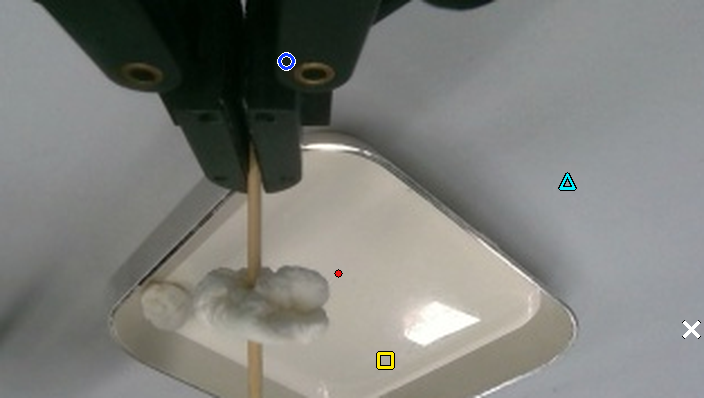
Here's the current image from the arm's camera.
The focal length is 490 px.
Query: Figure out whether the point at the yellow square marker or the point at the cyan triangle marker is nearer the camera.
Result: point at the cyan triangle marker
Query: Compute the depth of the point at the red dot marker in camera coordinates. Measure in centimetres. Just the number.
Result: 20.2
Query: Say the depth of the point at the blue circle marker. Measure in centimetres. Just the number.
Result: 6.7
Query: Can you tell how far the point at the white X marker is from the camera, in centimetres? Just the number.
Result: 22.7
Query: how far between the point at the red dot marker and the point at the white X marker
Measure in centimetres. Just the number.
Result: 15.7
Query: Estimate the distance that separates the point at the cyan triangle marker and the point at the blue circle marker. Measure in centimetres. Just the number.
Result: 13.6
